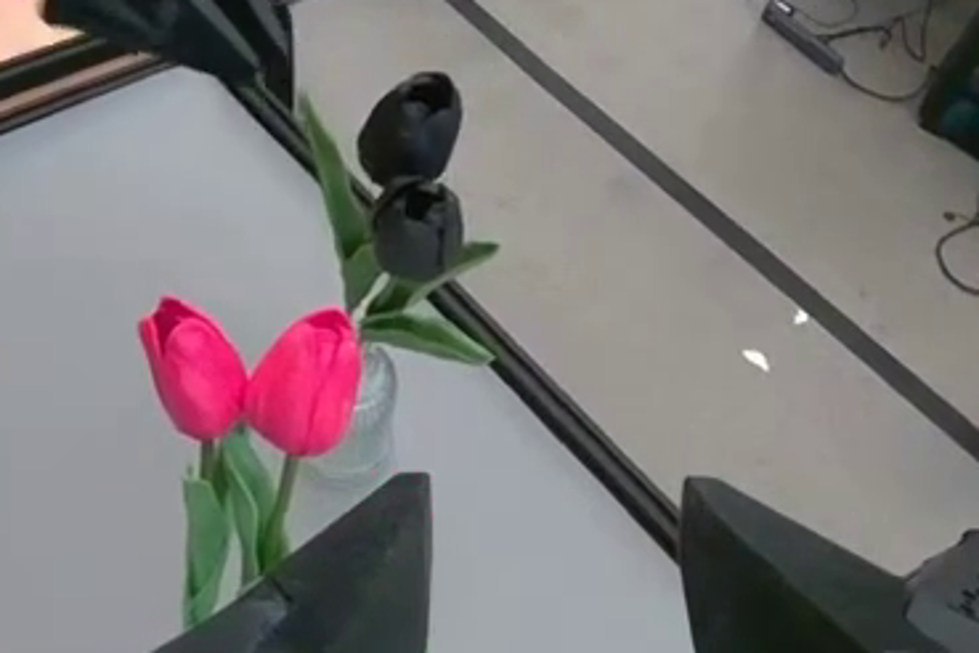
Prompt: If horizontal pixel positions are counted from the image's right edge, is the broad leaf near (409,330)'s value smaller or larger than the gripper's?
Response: larger

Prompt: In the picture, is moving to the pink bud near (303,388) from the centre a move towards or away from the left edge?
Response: towards

